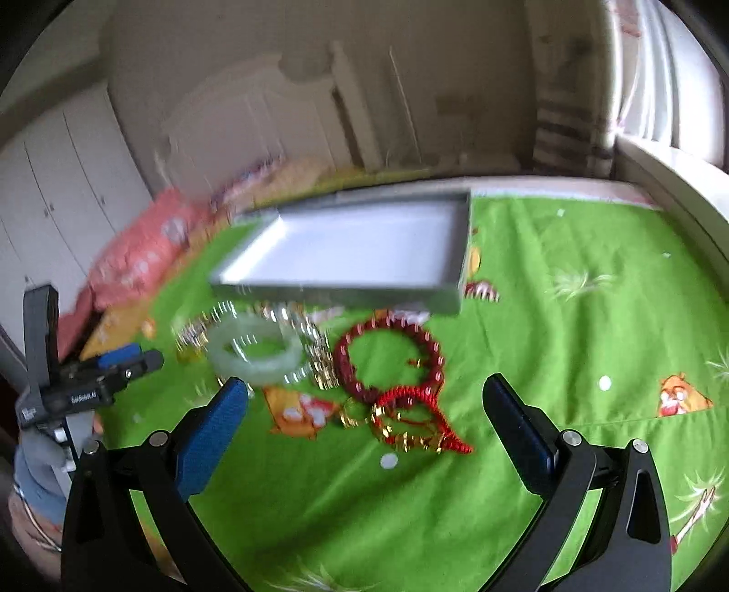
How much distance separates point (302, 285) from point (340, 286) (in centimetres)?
3.9

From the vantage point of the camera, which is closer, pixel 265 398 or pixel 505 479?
pixel 505 479

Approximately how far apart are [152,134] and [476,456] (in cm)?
223.3

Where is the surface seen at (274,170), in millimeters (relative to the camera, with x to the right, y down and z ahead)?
(-380, -535, 1022)

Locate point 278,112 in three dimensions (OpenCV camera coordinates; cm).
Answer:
(-39.4, -83.6, 100.0)

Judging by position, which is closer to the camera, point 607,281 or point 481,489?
point 481,489

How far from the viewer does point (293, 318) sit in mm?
254

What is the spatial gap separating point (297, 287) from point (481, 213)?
23.2 centimetres

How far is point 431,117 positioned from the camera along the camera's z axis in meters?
0.876

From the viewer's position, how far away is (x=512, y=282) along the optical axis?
219 millimetres

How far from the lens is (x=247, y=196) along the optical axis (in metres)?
0.960

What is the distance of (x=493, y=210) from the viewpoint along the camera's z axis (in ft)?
1.013

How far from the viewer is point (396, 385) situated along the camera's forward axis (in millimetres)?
184

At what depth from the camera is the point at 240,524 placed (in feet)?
0.419

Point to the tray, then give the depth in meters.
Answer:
(356, 246), 0.324 meters

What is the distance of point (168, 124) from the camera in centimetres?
115.2

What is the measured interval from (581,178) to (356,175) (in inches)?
33.67

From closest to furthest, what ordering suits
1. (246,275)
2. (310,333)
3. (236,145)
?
(310,333) → (246,275) → (236,145)
